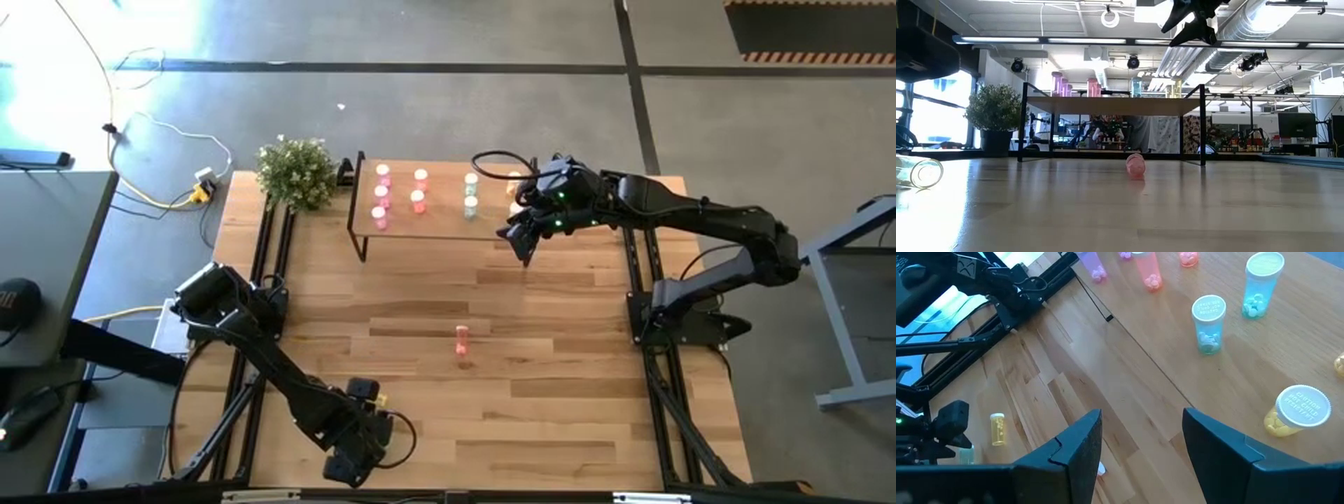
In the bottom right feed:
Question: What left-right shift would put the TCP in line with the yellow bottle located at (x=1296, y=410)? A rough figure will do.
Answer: Right by 9 cm.

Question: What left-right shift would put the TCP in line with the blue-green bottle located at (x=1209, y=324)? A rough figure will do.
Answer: Right by 6 cm.

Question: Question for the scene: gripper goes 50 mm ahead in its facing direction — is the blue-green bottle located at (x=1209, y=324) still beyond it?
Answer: Yes.

